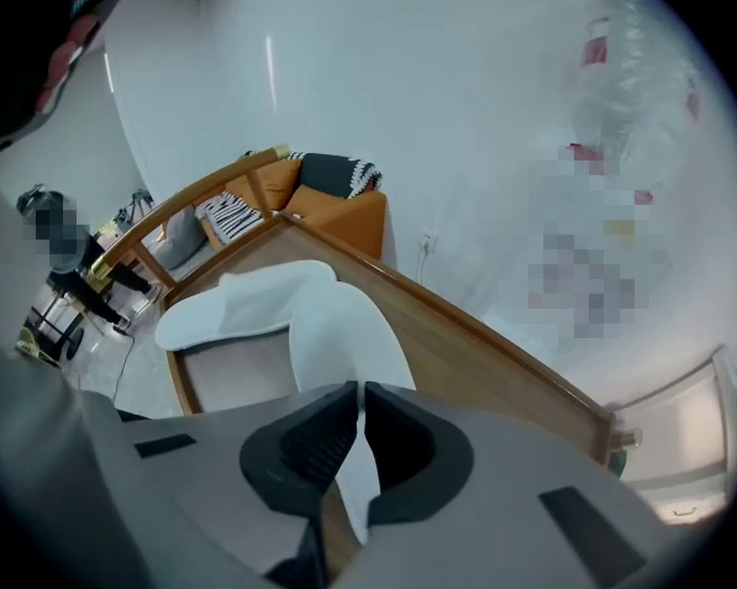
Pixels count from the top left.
Question: Based on this photo, what's the distance between the point at (303, 274) and the point at (367, 163)? [millimetres] Digits only.
Answer: 725

Question: Work out whether the point at (347, 253) or the point at (266, 317) is the more distant one.
Answer: point at (347, 253)

Question: How much distance lies between the point at (258, 359) and the point at (428, 158), point to point? [millimetres] Digits only.
Answer: 755

Question: From the camera, how far is the point at (262, 398)? [millimetres] Digits only.
Answer: 162

